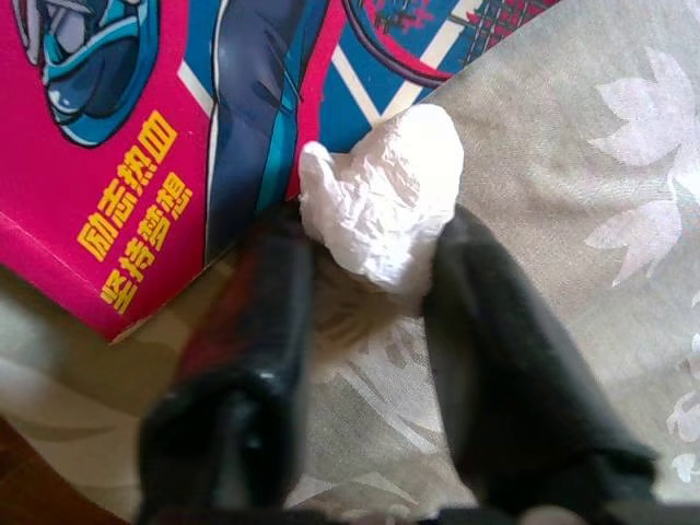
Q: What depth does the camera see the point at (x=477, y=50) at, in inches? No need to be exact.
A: Roughly 4 in.
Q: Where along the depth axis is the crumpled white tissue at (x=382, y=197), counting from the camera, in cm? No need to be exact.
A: Roughly 8 cm.
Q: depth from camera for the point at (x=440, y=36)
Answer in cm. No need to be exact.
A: Roughly 9 cm.
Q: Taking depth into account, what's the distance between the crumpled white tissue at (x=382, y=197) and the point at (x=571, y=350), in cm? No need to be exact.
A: Roughly 4 cm.
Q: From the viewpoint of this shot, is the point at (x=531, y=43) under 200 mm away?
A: Yes.
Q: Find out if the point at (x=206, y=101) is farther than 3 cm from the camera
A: Yes.
